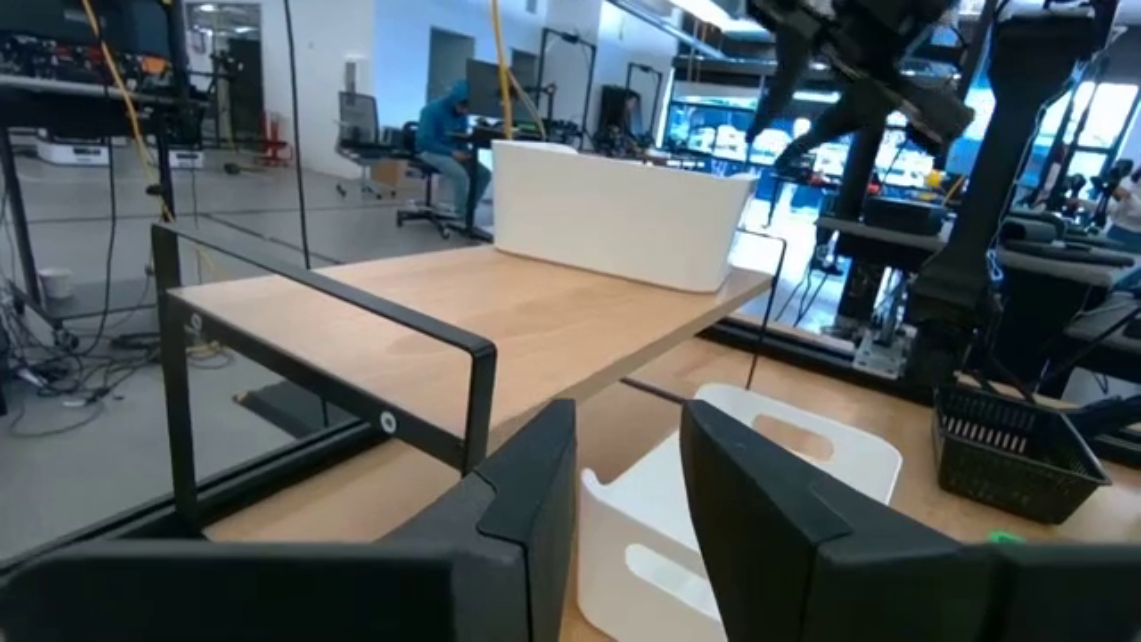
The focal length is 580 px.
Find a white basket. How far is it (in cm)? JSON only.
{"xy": [628, 220], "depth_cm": 41.6}
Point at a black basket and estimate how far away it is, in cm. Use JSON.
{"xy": [1017, 462], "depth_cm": 45.6}
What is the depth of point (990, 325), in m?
0.638
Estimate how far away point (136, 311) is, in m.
2.465
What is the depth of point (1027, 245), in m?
0.965
